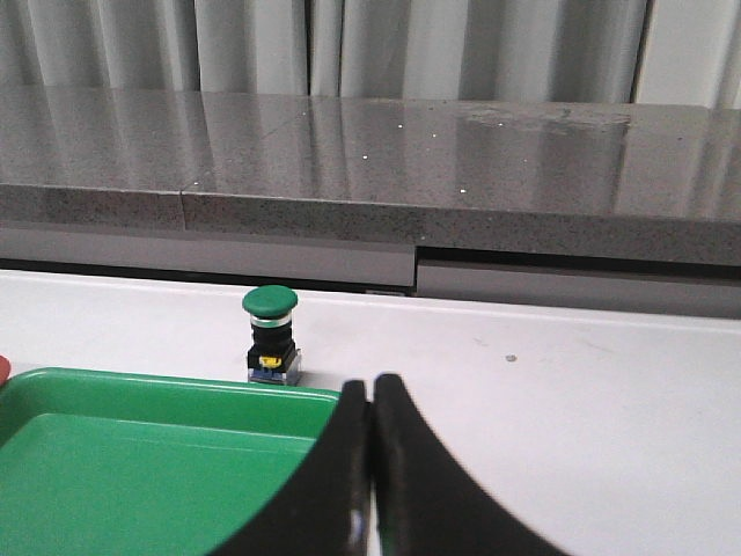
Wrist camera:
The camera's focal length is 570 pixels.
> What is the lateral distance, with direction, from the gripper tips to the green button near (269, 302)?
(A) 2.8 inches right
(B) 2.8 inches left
B
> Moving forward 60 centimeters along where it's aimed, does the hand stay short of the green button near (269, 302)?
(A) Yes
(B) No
B
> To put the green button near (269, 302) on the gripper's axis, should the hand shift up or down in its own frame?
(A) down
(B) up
A
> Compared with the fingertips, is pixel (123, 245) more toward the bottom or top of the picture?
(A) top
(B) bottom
A
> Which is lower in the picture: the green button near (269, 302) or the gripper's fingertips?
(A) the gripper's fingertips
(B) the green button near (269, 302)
A
